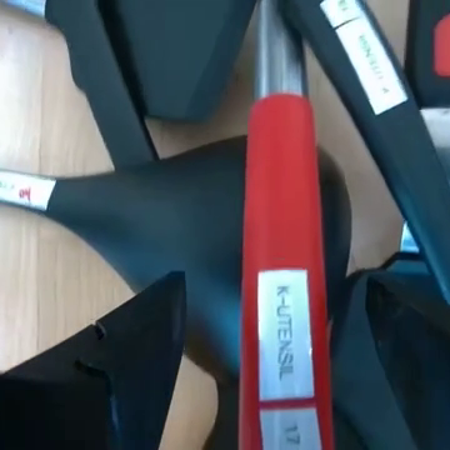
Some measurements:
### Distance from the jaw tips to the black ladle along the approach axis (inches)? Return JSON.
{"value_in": 1.4}

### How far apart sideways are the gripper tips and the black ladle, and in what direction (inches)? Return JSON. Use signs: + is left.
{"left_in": 1.2}

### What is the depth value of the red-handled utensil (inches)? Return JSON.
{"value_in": 4.1}

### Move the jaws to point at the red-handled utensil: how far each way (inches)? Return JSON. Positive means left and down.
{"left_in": 0.1, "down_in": -0.7}

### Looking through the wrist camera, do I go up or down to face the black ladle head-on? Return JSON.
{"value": "up"}

